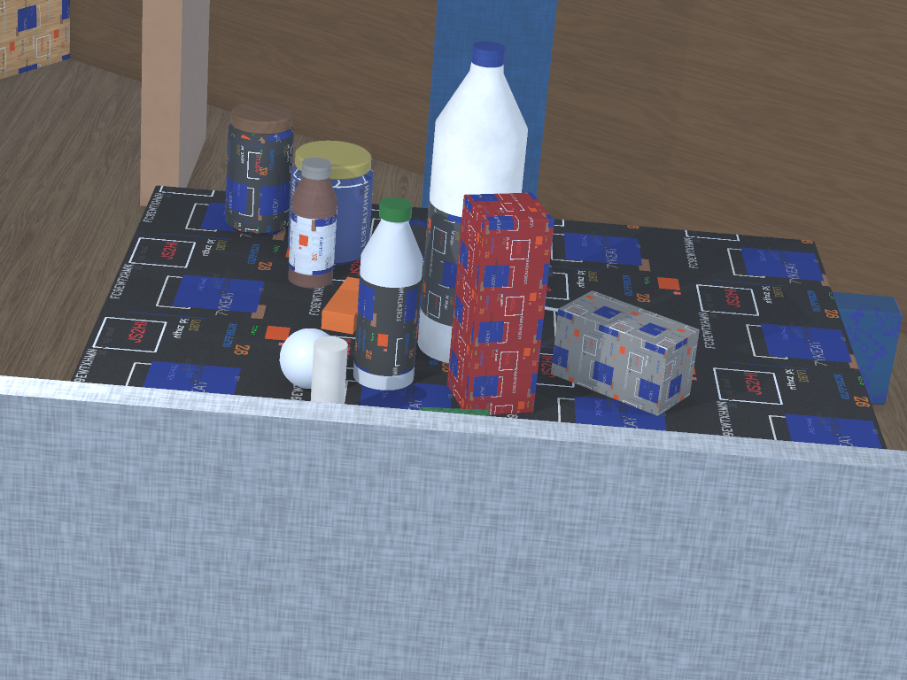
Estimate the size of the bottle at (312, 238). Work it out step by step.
Physical span ~ 13.7 cm
Edges: (310, 287), (316, 157)
Span in pixels = sqrt((316 - 310)**2 + (287 - 157)**2) = 130 px
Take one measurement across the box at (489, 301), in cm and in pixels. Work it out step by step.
Physical span ~ 8.8 cm
Edges: (454, 298), (544, 306)
Span in pixels = sqrt((544 - 454)**2 + (306 - 298)**2) = 90 px
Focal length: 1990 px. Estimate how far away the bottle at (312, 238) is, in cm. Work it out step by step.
Depth = focal length * physical span / span in pixels = 1990 * 13.7 / 130 = 209.7 cm
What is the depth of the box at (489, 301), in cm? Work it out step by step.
Depth = focal length * physical span / span in pixels = 1990 * 8.8 / 90 = 194.6 cm
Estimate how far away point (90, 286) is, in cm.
426.5
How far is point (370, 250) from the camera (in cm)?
184.3
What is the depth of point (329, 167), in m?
2.043
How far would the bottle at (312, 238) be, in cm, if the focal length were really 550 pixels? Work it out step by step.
Depth = focal length * physical span / span in pixels = 550 * 13.7 / 130 = 58.0 cm
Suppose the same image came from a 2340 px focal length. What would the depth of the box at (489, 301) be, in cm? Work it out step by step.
Depth = focal length * physical span / span in pixels = 2340 * 8.8 / 90 = 228.8 cm
